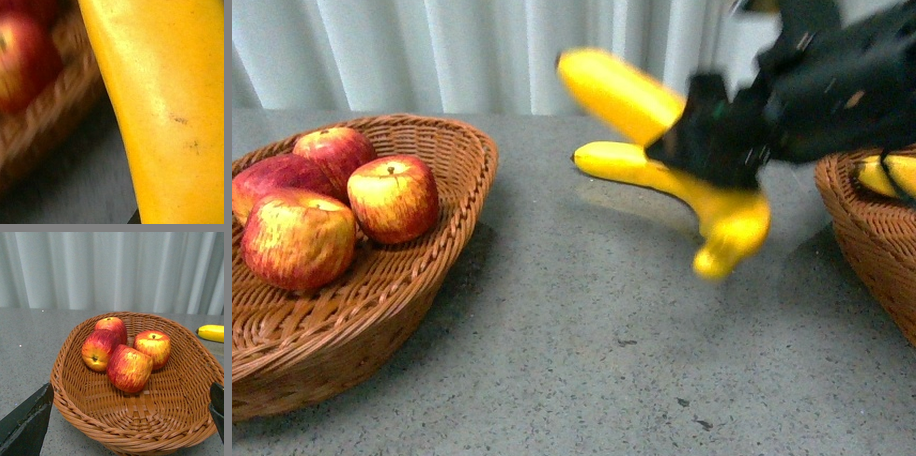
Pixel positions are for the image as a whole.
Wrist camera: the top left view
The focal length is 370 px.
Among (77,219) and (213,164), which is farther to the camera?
(77,219)

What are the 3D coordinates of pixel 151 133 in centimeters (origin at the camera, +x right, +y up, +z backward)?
(0.8, -0.4, -7.4)

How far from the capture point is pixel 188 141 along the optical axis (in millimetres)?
70

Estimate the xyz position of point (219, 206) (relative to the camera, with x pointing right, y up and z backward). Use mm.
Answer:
(20, -17, -66)

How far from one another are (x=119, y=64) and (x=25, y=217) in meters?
0.220

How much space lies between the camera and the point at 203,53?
7.6 cm

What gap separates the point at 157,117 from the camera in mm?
74

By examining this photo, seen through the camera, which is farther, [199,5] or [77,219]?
[77,219]

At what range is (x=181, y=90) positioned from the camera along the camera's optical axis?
2.91 inches

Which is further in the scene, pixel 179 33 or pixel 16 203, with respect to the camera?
pixel 16 203

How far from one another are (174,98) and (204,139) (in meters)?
0.010

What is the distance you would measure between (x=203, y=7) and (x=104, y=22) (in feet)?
0.072

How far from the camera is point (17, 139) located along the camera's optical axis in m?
0.239

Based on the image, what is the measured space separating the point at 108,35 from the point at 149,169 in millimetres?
31

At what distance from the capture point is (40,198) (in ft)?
0.923

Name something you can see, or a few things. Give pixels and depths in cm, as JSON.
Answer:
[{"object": "banana", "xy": [191, 132], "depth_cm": 7.1}]

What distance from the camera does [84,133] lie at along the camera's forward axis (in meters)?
0.307

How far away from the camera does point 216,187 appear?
6.7 centimetres
